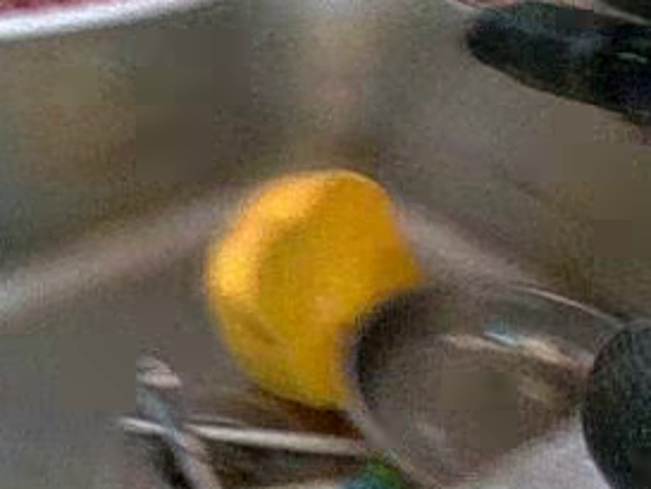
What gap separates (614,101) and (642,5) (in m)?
0.029

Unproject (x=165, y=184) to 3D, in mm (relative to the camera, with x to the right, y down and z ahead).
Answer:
(-86, -32, 518)

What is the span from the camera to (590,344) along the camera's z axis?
0.479 meters

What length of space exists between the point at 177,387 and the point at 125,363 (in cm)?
3.2

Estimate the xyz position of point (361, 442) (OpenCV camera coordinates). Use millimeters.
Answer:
(16, 87, 420)

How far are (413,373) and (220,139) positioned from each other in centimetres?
17.0

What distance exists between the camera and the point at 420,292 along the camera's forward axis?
0.490m

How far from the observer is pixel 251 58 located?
514mm

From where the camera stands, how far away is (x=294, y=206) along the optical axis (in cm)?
41.7

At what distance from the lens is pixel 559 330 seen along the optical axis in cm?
48.9

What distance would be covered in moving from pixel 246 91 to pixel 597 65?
0.814ft

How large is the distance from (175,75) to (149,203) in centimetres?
7.2

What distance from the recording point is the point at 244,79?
519 millimetres

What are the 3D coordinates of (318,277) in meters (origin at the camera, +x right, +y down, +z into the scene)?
(-0.003, 0.015, 0.429)

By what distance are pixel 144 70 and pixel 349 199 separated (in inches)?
4.90

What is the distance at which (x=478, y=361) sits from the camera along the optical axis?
47.7cm

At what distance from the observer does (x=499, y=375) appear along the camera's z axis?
1.538 feet

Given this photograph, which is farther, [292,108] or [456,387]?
[292,108]

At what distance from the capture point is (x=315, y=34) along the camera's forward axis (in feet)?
1.720
